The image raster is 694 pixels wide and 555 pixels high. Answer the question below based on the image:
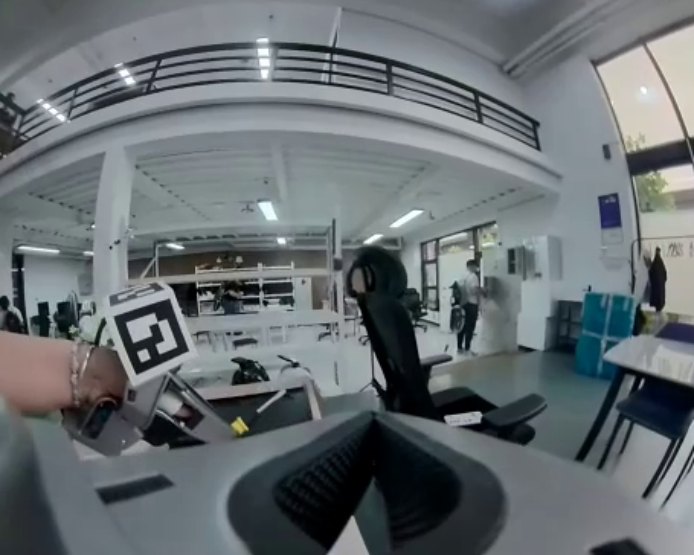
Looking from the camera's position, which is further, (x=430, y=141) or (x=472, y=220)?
(x=472, y=220)

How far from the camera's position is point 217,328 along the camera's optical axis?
2.003 metres

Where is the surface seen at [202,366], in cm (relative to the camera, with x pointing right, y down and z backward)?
(-138.3, 80.3, -192.0)

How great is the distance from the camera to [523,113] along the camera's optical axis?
2.715 metres

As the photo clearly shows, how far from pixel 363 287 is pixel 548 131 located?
456.8 cm

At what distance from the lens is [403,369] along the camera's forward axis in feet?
1.690

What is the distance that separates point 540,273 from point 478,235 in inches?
88.34

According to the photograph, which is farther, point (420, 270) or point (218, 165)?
point (420, 270)

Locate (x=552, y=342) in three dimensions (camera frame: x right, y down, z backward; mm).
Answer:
(3070, 930, -2548)

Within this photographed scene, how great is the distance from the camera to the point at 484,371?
2412 mm

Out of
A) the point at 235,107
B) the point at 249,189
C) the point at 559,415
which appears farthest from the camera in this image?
the point at 249,189

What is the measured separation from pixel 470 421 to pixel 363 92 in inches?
106.64

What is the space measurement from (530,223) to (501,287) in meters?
1.280

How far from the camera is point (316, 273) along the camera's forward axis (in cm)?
208.0

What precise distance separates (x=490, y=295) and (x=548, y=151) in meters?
2.762

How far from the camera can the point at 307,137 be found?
199.3cm

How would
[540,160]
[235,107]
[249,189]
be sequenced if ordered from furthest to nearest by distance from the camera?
1. [249,189]
2. [540,160]
3. [235,107]

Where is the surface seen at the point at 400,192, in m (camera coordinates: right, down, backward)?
(0.910, -1.507, -3.879)

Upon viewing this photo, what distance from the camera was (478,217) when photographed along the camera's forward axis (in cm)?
455.4

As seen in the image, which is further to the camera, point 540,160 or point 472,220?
point 472,220

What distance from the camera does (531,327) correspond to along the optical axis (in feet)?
9.162

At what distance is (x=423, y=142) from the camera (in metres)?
2.123

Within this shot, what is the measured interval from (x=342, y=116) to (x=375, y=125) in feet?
1.078
